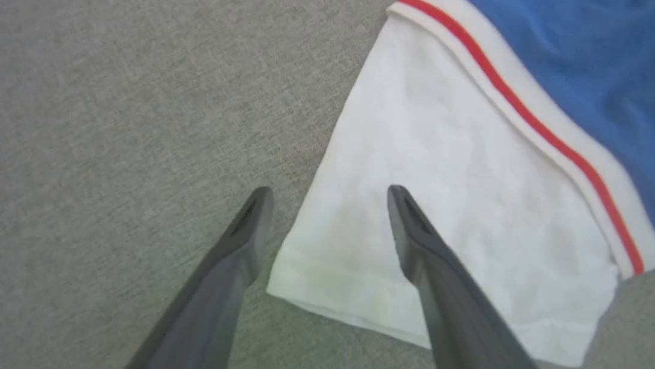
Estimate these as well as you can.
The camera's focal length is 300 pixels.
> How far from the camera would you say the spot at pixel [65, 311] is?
11.0 centimetres
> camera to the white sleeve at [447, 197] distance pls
12.0 centimetres
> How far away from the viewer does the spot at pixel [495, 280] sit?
12.2 centimetres
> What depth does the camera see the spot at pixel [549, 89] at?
12.2 centimetres
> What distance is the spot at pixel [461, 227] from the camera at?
12.0 centimetres
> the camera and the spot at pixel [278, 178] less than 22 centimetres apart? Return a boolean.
true
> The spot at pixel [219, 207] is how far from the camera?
11.5 centimetres
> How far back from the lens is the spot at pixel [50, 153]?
11.3 centimetres
